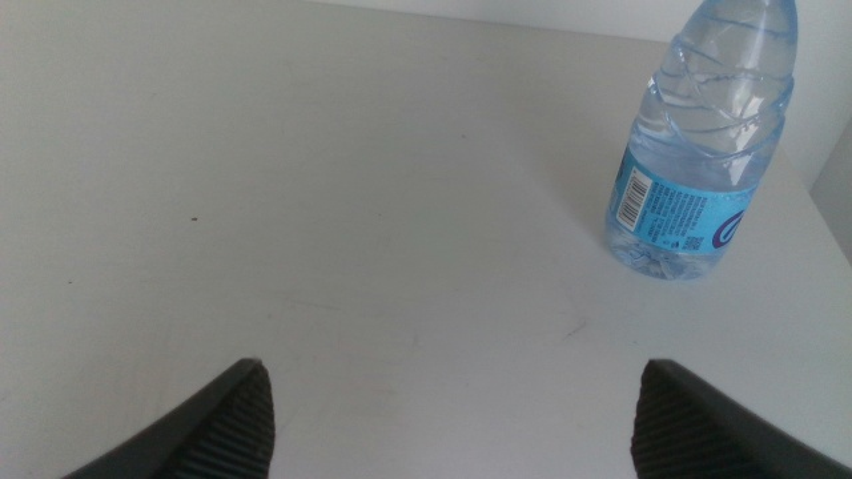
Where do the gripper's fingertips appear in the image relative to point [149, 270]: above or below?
Below.

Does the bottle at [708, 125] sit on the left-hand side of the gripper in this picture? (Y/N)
N.

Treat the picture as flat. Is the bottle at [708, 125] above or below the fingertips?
Above.

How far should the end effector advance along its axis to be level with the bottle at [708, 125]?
6.5in.

